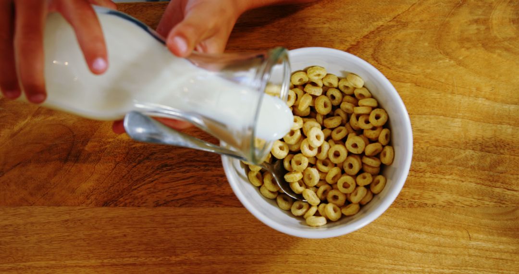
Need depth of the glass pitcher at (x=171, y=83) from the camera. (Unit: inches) 13.0
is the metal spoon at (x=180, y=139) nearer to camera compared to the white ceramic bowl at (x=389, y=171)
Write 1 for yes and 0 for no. 1
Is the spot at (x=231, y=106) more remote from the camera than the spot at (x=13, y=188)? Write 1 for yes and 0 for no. 0
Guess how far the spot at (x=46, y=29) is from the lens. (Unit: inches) 12.4
